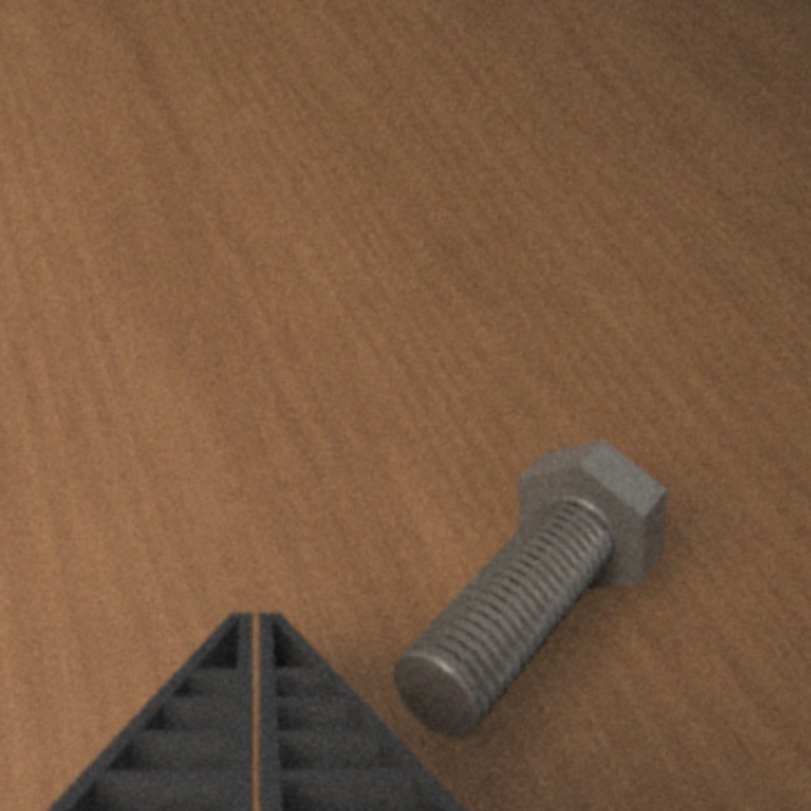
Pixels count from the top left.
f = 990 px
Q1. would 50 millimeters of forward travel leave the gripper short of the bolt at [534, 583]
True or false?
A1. false

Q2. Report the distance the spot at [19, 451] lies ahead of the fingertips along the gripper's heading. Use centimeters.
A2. 3.7 centimeters from the fingertips.

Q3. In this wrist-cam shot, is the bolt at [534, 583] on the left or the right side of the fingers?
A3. That's right.

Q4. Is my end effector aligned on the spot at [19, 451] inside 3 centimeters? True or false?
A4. false

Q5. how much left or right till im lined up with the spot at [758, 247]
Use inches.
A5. For the spot at [758, 247]: 6.5 inches to the right.

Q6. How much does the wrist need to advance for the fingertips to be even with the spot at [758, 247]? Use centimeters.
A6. Around 17.8 centimeters to go.

